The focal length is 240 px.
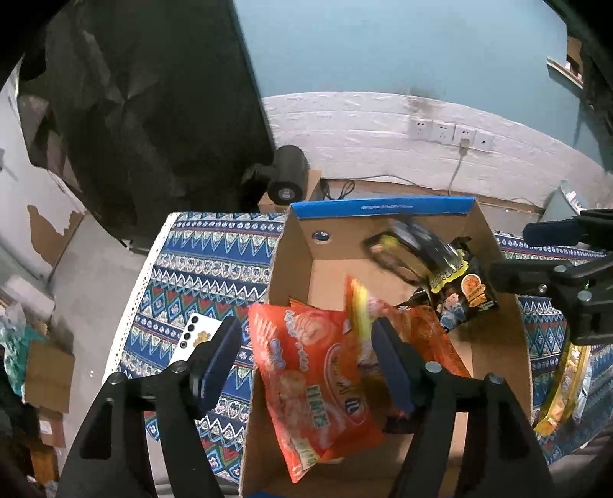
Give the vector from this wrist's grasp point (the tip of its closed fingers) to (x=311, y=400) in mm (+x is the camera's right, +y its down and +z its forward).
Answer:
(5, 65, 13)

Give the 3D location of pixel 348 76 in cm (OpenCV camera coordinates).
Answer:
(13.1, -55.7, 54.9)

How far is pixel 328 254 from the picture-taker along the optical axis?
1.085 feet

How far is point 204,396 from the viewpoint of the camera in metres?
0.06

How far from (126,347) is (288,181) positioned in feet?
2.04

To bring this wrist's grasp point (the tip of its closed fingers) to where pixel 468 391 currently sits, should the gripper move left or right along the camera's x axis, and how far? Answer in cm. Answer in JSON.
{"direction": "right", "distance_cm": 5.6}

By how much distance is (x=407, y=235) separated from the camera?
8.92 inches

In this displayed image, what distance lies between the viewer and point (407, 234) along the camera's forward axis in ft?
0.74

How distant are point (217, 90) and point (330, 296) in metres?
0.56

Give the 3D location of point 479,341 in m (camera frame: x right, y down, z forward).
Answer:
(0.200, 0.095, 0.203)

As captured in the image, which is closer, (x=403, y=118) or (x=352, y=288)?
(x=352, y=288)

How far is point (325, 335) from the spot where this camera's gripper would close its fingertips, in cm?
4.7

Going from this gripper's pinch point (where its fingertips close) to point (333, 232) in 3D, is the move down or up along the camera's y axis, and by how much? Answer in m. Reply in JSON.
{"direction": "up", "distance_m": 0.067}

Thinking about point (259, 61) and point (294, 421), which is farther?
point (259, 61)

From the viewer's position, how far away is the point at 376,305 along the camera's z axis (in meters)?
0.15

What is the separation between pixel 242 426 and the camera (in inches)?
8.77

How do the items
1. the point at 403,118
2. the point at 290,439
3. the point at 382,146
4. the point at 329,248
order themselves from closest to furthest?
the point at 290,439 < the point at 329,248 < the point at 403,118 < the point at 382,146

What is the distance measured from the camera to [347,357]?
0.17 metres

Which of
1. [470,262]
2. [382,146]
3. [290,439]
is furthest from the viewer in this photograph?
[382,146]

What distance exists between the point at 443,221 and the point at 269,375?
0.808ft

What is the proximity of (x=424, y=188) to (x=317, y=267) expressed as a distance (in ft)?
2.46

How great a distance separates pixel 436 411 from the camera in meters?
0.05

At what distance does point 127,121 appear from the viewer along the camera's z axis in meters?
0.28

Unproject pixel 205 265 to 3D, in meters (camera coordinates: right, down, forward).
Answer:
(-0.163, 0.011, 0.363)

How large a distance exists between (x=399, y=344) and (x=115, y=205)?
0.64 meters

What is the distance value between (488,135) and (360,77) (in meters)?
0.49

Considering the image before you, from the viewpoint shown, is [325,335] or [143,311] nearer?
[325,335]
